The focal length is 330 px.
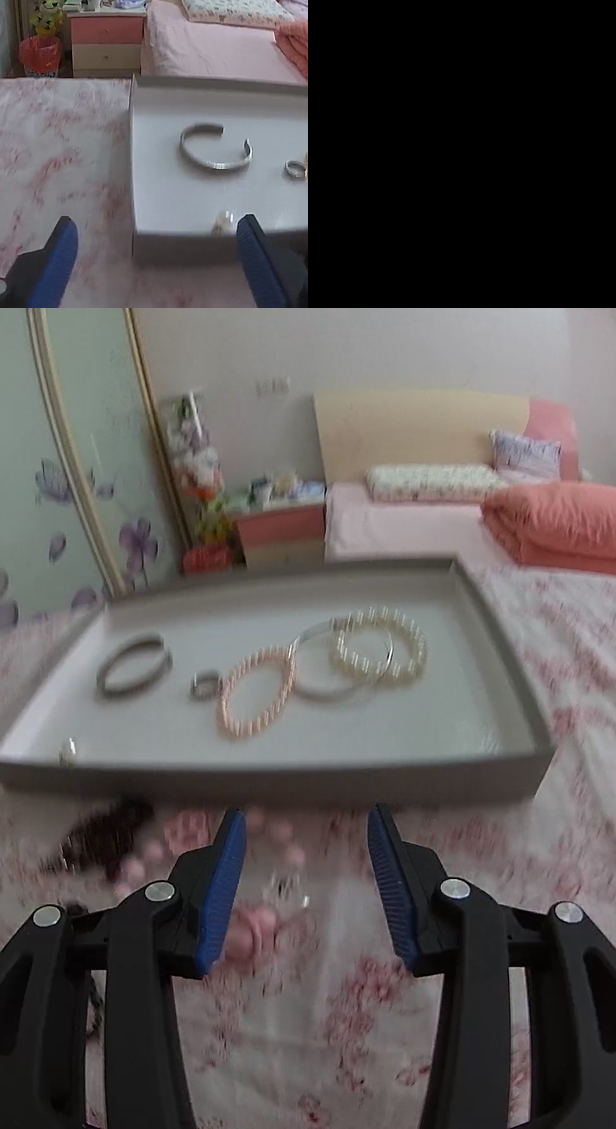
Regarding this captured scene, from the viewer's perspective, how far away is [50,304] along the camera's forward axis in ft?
0.262

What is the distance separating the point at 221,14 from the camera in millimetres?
1663

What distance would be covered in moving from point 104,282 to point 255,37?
1.652 metres

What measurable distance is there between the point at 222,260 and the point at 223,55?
1.250m

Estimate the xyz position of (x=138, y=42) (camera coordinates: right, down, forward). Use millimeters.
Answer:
(-96, -663, 1877)

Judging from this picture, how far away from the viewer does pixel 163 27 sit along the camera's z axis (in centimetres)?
156.9

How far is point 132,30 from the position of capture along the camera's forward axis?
1.833 metres

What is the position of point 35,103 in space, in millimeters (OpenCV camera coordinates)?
(-132, -55, 345)

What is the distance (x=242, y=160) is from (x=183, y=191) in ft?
0.197

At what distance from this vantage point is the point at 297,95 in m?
0.357

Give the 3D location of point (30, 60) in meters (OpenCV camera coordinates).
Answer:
(-0.727, -0.542, 1.775)

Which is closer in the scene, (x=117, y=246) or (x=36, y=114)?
(x=117, y=246)

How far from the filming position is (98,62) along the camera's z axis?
1943mm

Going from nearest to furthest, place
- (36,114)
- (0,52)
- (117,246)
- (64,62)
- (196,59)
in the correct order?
(117,246)
(36,114)
(196,59)
(0,52)
(64,62)

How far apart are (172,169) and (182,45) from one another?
4.049ft

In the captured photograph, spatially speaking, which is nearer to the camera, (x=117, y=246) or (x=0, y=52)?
(x=117, y=246)

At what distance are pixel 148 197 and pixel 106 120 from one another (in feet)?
0.372

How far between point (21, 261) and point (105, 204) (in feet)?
0.491

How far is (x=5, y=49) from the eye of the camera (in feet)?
6.058

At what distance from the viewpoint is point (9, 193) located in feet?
0.773

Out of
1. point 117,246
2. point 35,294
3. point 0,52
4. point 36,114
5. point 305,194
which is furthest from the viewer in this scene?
point 0,52

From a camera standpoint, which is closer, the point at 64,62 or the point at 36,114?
the point at 36,114

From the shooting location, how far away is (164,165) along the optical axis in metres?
0.272
